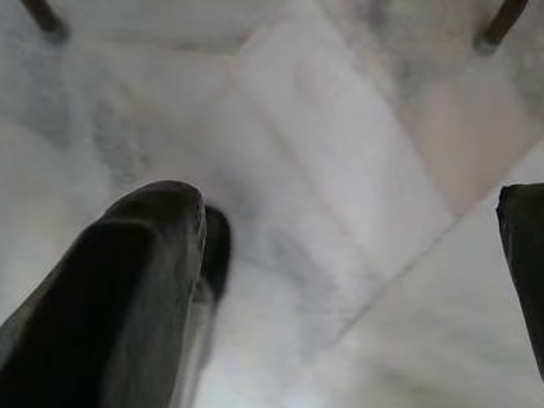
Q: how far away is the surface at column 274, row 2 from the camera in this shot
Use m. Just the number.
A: 0.604
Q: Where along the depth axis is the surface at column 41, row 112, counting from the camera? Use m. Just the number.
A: 0.627
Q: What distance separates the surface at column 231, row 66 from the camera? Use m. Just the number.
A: 0.614
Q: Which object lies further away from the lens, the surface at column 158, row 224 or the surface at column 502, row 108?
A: surface at column 502, row 108
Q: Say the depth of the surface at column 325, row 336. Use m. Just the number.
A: 0.648
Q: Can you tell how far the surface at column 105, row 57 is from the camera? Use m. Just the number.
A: 0.616
